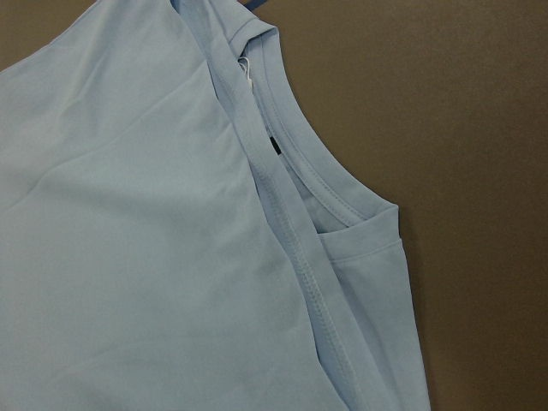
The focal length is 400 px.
**Can you tell how far the spot at [92, 343] is from the camera (centimetres)? No need to be exact.**
Roughly 30 centimeters.

**What distance is there between the dark logo at [275, 147] and the spot at [448, 39] (centimetres)? No need to be exact.**
Straight line: 12 centimeters.

**Give me the direct distance from the spot at [8, 152] to the spot at [534, 251]. Report lengths in centimetres. No need to be exact.**
Just about 46 centimeters.

**From this vantage point, how far off is the spot at [534, 251] (centimetres)? No need to be exact.**
Looks like 19 centimeters.

**Where along the depth axis is the dark logo at [275, 147], counting from the camera (centimetres)? No need to be exact.**
The depth is 27 centimeters.

**The spot at [448, 39]: less than 10 centimeters from camera? (yes/no)**
no

**What's the straight distance from the spot at [295, 297] over to the spot at [442, 298] (centimetres)? No need to be exact.**
The distance is about 8 centimeters.

**Work out how far the spot at [295, 297] is from the camera's viewpoint. Report lengths in centimetres. No need to be exact.**
I'd estimate 23 centimeters.

